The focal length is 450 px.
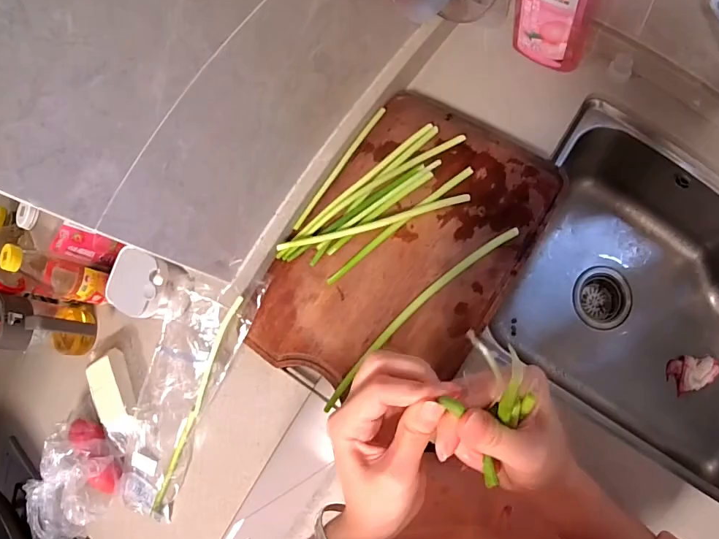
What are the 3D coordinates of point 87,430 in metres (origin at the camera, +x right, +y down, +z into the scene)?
(-0.435, 0.238, 0.574)

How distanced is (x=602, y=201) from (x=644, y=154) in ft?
0.449

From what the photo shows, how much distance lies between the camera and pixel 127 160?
1.065 ft

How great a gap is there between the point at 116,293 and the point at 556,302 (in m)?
0.681

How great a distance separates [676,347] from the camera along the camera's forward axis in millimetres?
637

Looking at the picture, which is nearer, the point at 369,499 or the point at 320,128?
the point at 369,499

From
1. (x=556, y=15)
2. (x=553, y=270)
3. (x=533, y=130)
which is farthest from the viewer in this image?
(x=553, y=270)

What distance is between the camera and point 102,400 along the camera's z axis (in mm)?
576

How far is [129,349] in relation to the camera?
63.6 centimetres

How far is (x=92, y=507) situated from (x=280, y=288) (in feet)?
1.379

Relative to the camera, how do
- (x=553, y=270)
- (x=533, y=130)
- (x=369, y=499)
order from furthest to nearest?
1. (x=553, y=270)
2. (x=533, y=130)
3. (x=369, y=499)

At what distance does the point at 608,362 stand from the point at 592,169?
0.334m

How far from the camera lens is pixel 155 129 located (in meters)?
0.332

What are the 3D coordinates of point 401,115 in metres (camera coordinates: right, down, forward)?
(0.052, -0.208, 0.578)

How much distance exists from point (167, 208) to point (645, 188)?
0.687 meters

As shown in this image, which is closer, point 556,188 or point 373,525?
point 373,525

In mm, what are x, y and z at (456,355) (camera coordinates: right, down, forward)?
(111, 99, 501)

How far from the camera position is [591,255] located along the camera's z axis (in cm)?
70.4

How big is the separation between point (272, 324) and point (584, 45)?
23.38 inches

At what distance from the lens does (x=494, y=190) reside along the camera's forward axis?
521mm

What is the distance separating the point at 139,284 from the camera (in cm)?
53.6

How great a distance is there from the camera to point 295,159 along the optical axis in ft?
1.757
